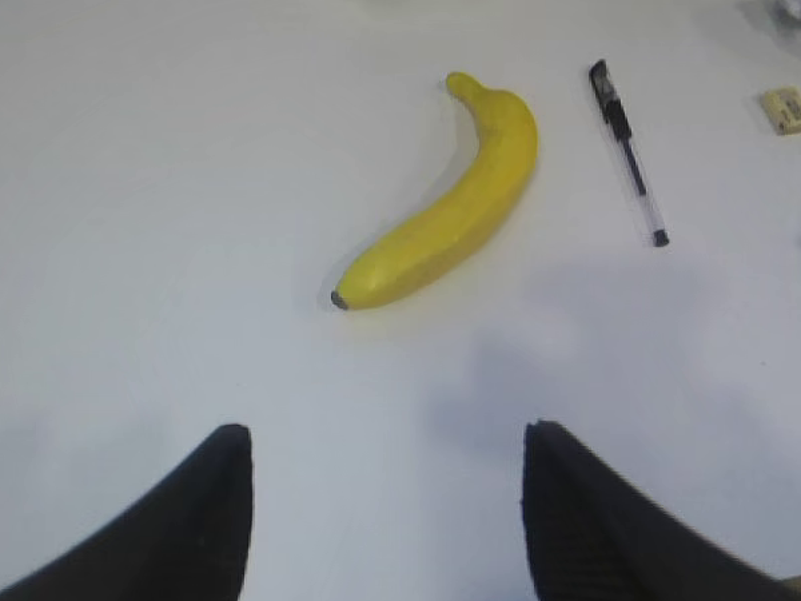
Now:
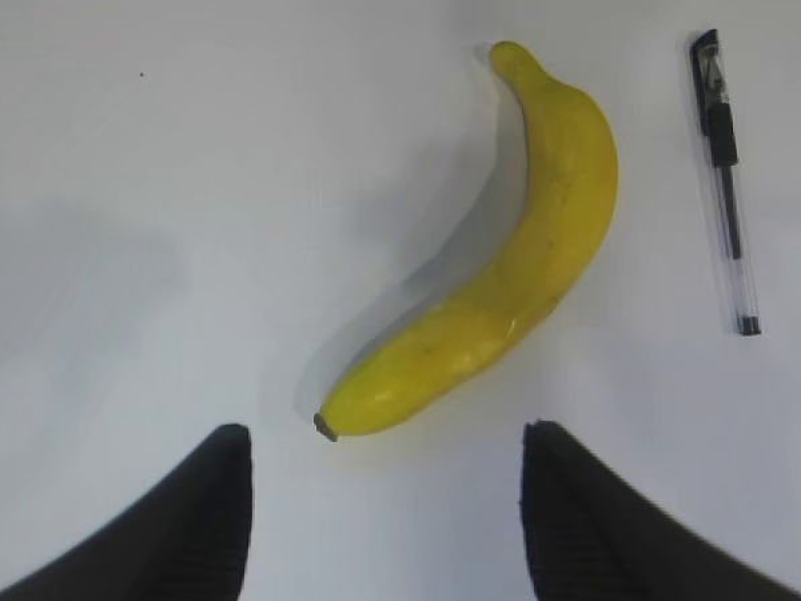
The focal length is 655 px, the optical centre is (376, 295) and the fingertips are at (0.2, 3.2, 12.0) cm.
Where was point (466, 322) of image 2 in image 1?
[442, 224]
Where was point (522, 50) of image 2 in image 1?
[466, 76]
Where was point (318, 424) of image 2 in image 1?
[334, 298]
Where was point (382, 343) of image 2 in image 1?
[378, 243]
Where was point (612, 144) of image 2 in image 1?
[531, 114]
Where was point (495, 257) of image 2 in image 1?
[454, 182]
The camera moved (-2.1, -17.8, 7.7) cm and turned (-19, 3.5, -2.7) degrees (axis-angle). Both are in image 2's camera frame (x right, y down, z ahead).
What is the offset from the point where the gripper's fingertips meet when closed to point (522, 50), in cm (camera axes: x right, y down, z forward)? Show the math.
Match in image 1: (466, 76)
Lens distortion: small
Without the rotation = (466, 76) rotated by (19, -3.5, 2.7) degrees = (456, -199)
Parallax in y = -199 - 50 = -249 px
Pixels from centre = -199 - 295 = -494 px
Depth = (focal length * move down - pixels from centre * move ahead) / parallax = (655 * (-17.8) - (-494) * 7.7) / (-249) = (-11659 - (-3803.8)) / (-249) = -7855.2 / (-249) = 31.5 cm
Right of the camera = (x - centre x) * depth / focal length = (522 - 376) * 31.5 / 655 = 7.0 cm
Down from the camera = (y - centre y) * depth / focal length = (50 - 295) * 31.5 / 655 = -11.8 cm
From the fingertips = (right, down, depth) - fingertips = (7.0, -11.8, 31.5) - (0.2, 3.2, 12.0) = (6.8, -15.0, 19.5) cm
Is that point where the fingertips would close? no
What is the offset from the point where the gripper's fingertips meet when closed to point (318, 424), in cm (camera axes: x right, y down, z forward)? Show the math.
Match in image 1: (334, 298)
Lens distortion: small
Without the rotation = (334, 298) rotated by (19, -3.5, 2.7) degrees = (295, 69)
Parallax in y = 69 - 424 = -355 px
Pixels from centre = 69 - 295 = -226 px
Depth = (focal length * move down - pixels from centre * move ahead) / parallax = (655 * (-17.8) - (-226) * 7.7) / (-355) = (-11659 - (-1740.2)) / (-355) = -9918.8 / (-355) = 27.9 cm
Right of the camera = (x - centre x) * depth / focal length = (318 - 376) * 27.9 / 655 = -2.5 cm
Down from the camera = (y - centre y) * depth / focal length = (424 - 295) * 27.9 / 655 = 5.5 cm
From the fingertips = (right, down, depth) - fingertips = (-2.5, 5.5, 27.9) - (0.2, 3.2, 12.0) = (-2.7, 2.3, 15.9) cm
Is that point where the fingertips would close? no
